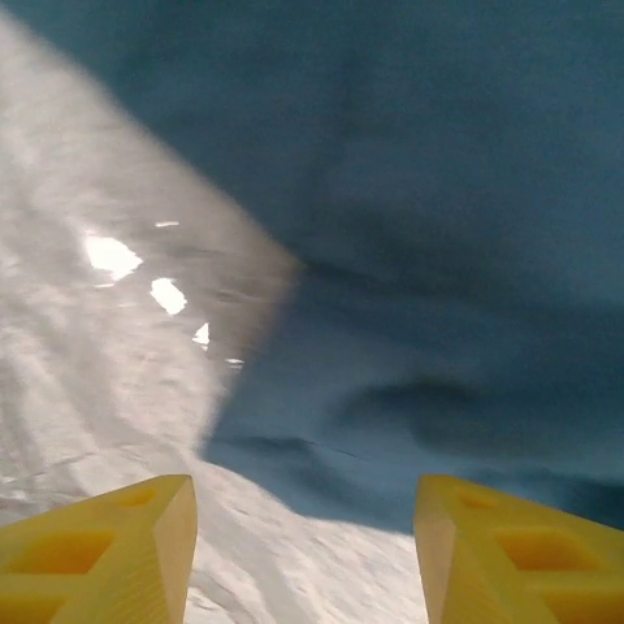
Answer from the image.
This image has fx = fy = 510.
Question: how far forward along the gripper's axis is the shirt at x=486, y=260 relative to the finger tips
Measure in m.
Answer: 0.039 m or so.

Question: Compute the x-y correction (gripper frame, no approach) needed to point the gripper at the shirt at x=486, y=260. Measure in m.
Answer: Jog 0.040 m to the right and 0.033 m up.

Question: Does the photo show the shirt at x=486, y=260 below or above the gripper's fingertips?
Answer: The shirt at x=486, y=260 appears above the gripper's fingertips in the photo.

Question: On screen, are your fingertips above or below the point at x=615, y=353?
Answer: The fingertips appear below the point at x=615, y=353 in the camera image.

